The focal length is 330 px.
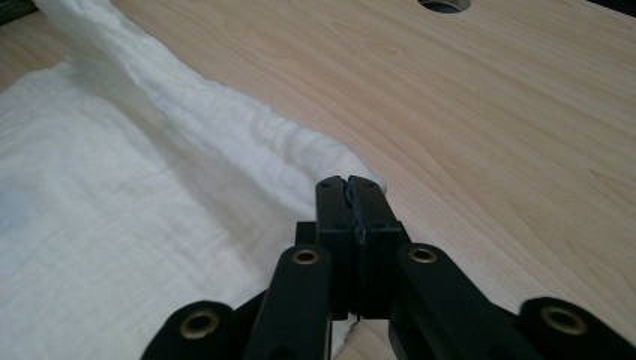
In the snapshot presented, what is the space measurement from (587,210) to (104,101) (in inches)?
12.59

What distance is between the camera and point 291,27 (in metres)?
0.280

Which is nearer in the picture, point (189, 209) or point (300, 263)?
point (300, 263)

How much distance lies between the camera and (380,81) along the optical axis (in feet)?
0.795

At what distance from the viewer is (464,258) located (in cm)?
17.0

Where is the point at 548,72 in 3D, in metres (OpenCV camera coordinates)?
(0.177, -0.082, 0.248)

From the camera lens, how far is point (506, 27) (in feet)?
0.916

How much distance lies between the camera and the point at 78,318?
15.4 centimetres

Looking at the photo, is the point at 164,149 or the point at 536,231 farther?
the point at 164,149

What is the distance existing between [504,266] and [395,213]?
61 mm

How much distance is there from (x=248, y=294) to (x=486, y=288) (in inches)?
4.66

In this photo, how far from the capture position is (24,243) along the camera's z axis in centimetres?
17.4

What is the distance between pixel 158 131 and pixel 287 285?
0.193 meters

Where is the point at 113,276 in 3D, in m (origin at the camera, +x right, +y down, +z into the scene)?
(-0.104, 0.049, 0.165)

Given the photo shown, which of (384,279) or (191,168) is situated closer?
(384,279)

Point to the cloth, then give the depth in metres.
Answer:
[113,186], 0.193 metres

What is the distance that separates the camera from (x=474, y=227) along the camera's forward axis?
180 millimetres

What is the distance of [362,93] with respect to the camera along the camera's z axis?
0.236 metres
